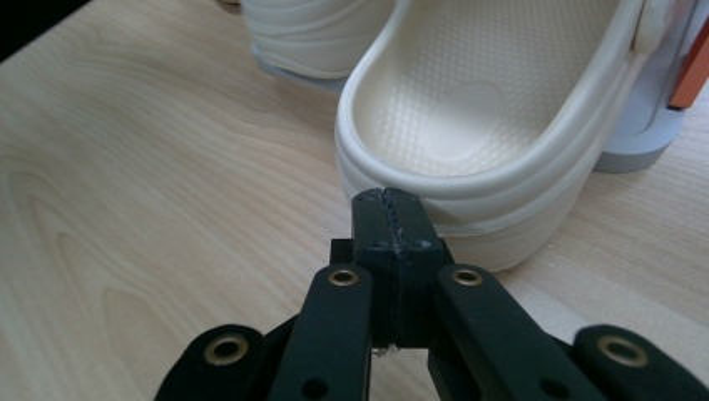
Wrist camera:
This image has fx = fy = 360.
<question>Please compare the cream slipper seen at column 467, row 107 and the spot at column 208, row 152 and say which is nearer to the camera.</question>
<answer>The cream slipper seen at column 467, row 107</answer>
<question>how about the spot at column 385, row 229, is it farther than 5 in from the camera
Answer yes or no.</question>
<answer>No</answer>
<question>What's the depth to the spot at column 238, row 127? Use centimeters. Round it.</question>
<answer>22 cm</answer>
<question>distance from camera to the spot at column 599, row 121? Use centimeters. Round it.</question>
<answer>10 cm</answer>
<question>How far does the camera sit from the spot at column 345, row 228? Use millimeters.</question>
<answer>169 mm</answer>
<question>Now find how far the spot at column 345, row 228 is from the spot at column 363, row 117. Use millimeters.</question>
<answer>52 mm</answer>
